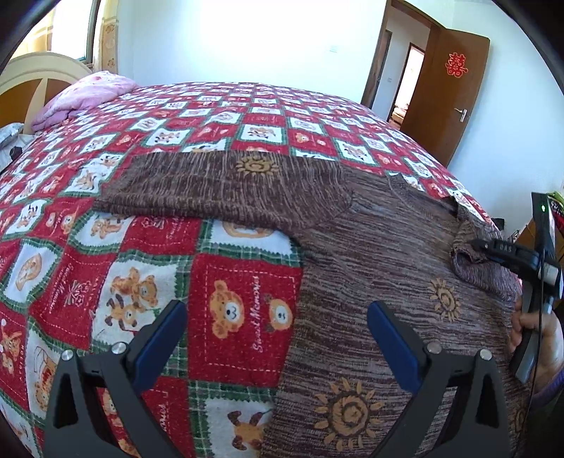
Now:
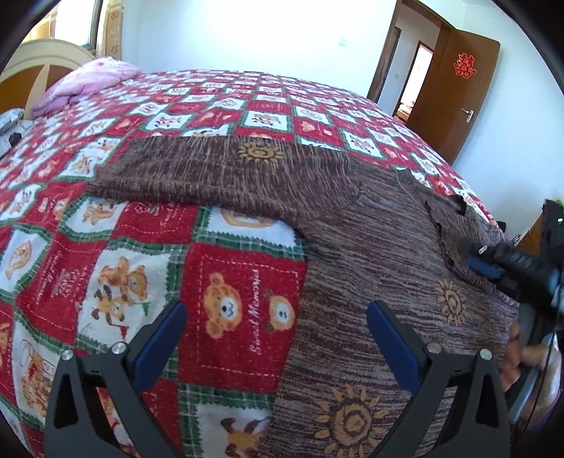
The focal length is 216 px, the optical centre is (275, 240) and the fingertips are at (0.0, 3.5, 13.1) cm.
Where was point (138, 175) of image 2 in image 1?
[143, 191]
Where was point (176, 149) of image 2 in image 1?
[177, 165]
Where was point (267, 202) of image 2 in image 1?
[264, 213]
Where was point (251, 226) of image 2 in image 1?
[250, 237]
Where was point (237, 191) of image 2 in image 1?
[236, 205]
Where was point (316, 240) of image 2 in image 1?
[310, 247]
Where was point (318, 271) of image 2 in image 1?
[312, 276]
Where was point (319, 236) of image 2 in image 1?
[313, 244]
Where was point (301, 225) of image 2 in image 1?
[297, 234]
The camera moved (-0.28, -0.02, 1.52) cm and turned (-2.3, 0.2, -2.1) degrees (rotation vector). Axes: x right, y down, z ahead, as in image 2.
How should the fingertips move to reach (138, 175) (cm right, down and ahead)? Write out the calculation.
In image 1: (143, 191)
Lens distortion: too large to triangulate
Depth ≈ 20.1 cm
Right of the camera ≈ -15.5 cm
Down from the camera ≈ -7.4 cm
From the fingertips = (right, down, depth) − fingertips = (-15.5, -7.4, 20.1) − (0.0, 3.5, 13.1) = (-15.5, -10.9, 7.0) cm
Between the fingers? no
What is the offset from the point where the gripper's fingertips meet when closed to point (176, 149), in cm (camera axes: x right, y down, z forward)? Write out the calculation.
In image 1: (177, 165)
Lens distortion: too large to triangulate
Depth ≈ 24.2 cm
Right of the camera ≈ -12.9 cm
Down from the camera ≈ -11.8 cm
From the fingertips = (right, down, depth) − fingertips = (-12.9, -11.8, 24.2) − (0.0, 3.5, 13.1) = (-12.9, -15.3, 11.1) cm
Between the fingers? no
